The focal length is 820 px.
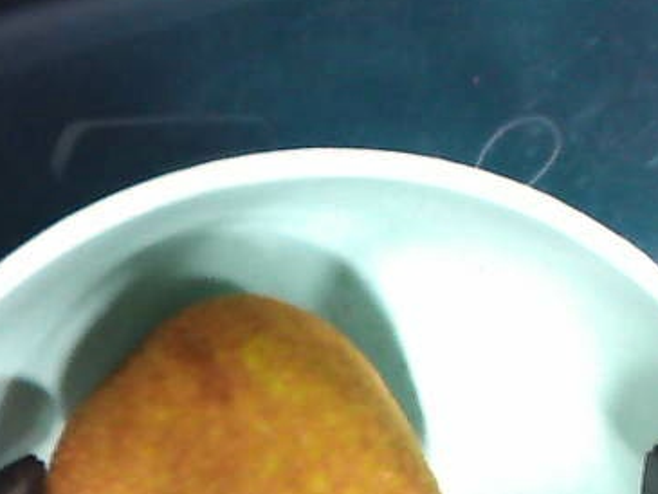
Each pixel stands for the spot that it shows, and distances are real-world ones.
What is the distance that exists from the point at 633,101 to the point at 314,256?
0.074 m

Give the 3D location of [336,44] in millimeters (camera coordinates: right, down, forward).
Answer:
(1, -38, 155)

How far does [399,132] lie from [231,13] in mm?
38

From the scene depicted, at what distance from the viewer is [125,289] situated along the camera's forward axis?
13.1cm

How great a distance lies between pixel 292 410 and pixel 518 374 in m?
0.049

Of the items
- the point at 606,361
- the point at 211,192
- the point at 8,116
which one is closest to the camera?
the point at 211,192

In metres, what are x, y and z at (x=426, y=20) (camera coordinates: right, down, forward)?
(0.019, -0.043, 0.157)

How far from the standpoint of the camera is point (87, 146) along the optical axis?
0.151 meters

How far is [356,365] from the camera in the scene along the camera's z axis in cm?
12.6

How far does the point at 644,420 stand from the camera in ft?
0.410

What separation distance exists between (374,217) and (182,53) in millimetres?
49

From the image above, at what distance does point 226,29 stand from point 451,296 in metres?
0.064

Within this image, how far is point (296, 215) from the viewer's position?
13.4 centimetres

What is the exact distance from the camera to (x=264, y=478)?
0.111m

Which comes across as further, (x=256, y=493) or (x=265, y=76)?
(x=265, y=76)

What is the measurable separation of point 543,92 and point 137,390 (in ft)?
0.317

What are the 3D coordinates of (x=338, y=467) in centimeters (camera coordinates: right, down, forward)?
(0.1, 3.1, 11.4)

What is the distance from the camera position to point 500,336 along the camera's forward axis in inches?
5.68

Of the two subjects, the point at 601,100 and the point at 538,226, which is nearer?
the point at 538,226

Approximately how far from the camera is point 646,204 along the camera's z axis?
16.6 cm

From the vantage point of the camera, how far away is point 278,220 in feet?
0.445

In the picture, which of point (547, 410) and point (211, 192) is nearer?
point (211, 192)

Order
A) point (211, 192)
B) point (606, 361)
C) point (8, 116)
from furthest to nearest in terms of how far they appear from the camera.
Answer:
1. point (8, 116)
2. point (606, 361)
3. point (211, 192)
